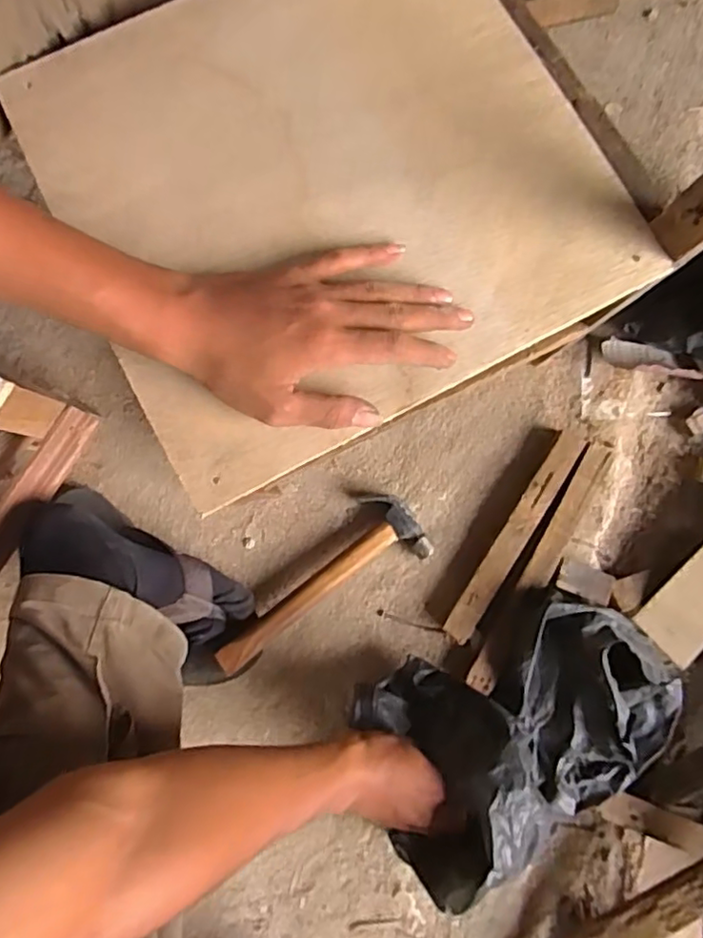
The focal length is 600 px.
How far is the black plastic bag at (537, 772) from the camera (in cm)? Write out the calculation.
Edges: (394, 851), (671, 661)
Real size ≈ 30.9 cm
Size in pixels = √((671 − 394)² + (851 − 661)²) = 336 px
Depth = focal length × real size ÷ size in pixels = 600 × 30.9 ÷ 336 = 55.2 cm
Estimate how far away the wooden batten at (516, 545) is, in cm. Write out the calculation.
Edges: (582, 428), (450, 640)
Real size ≈ 27.0 cm
Size in pixels = √((582 − 450)² + (640 − 428)²) = 250 px
Depth = focal length × real size ÷ size in pixels = 600 × 27.0 ÷ 250 = 64.8 cm
